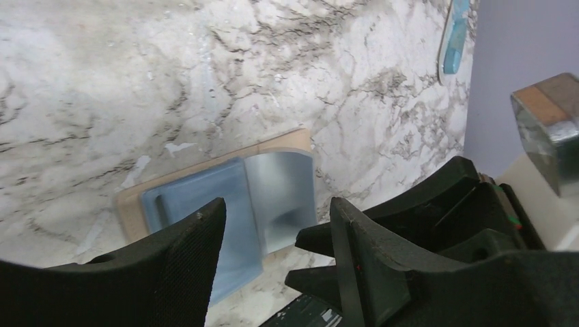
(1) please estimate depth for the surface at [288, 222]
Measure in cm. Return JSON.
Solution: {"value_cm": 26.2}
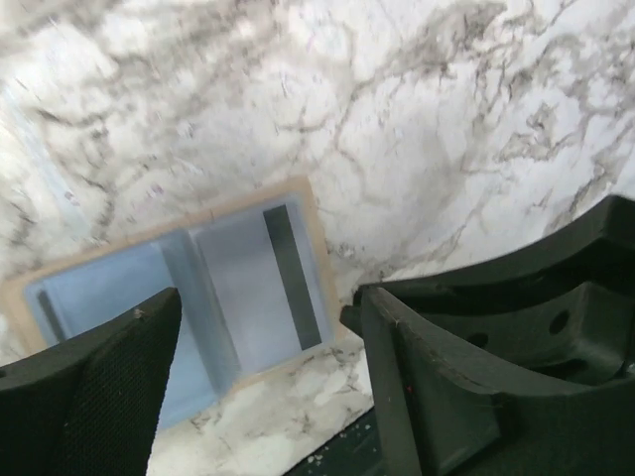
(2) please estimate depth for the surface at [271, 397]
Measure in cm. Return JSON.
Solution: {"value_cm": 25.6}
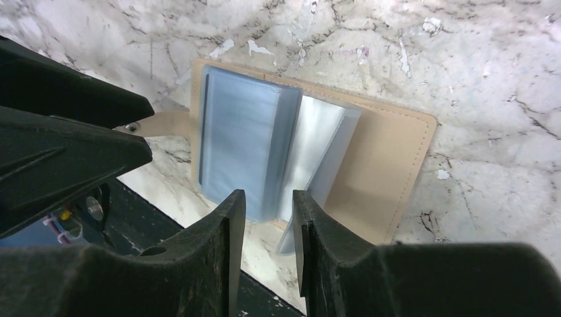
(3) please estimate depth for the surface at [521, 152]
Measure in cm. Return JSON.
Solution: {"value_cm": 13.0}
